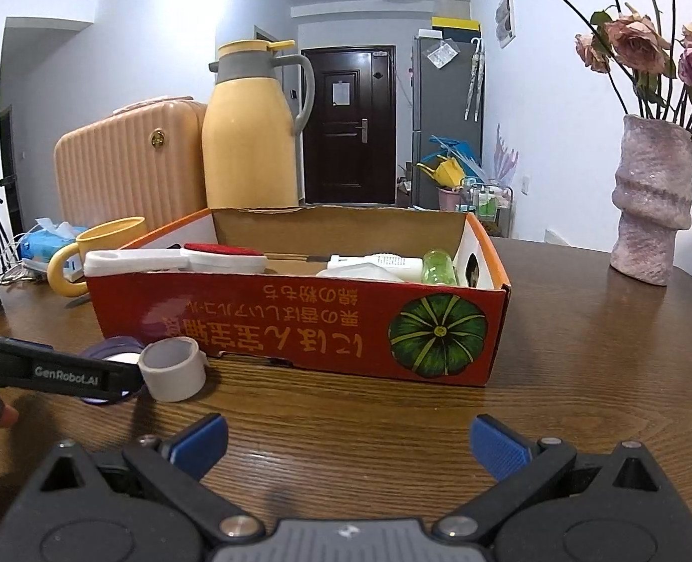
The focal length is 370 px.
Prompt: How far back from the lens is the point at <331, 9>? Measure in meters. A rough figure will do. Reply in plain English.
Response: The point at <331, 9> has a depth from the camera of 3.7 m.

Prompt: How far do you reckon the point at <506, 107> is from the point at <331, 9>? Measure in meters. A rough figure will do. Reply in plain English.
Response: distance from the point at <506, 107> to the point at <331, 9> is roughly 3.1 m

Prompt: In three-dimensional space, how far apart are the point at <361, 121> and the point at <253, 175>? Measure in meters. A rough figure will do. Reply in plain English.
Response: The distance from the point at <361, 121> to the point at <253, 175> is 4.3 m.

